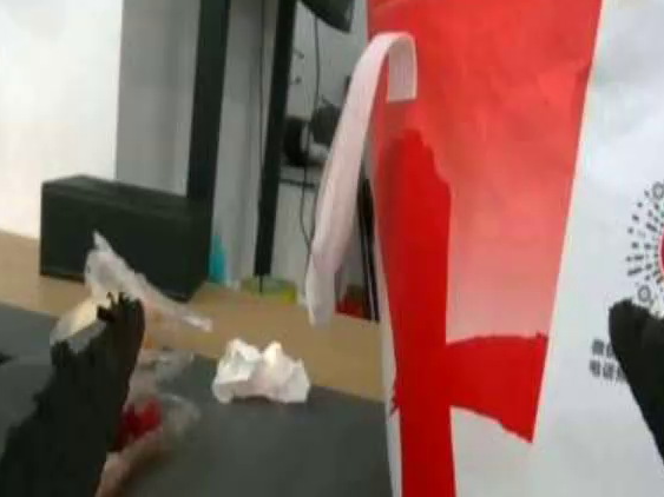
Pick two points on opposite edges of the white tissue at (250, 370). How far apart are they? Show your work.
Real size ≈ 8.7 cm
Opposite edges: (217, 370), (304, 370)
Apparent size = 304 − 217 = 87 px
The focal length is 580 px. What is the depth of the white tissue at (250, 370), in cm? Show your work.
Depth = focal length × real size ÷ apparent size = 580 × 8.7 ÷ 87 = 58.0 cm
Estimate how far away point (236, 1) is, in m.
1.168
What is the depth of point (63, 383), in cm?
9.1
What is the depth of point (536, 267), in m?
0.224
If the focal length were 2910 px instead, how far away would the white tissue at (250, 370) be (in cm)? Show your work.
Depth = focal length × real size ÷ apparent size = 2910 × 8.7 ÷ 87 = 291.0 cm
